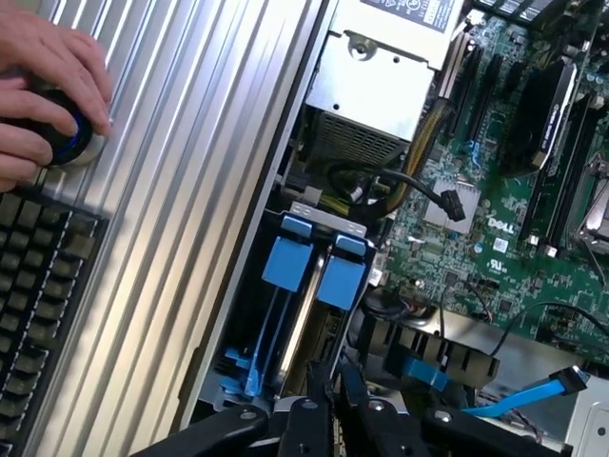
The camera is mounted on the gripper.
estimated depth of the ribbed aluminium table located at x=191, y=190:
36.9 cm
estimated depth of the spot at x=130, y=154:
36.6 cm
estimated depth of the black knob located at x=57, y=133:
32.0 cm
estimated depth of the spot at x=289, y=182:
22.7 cm
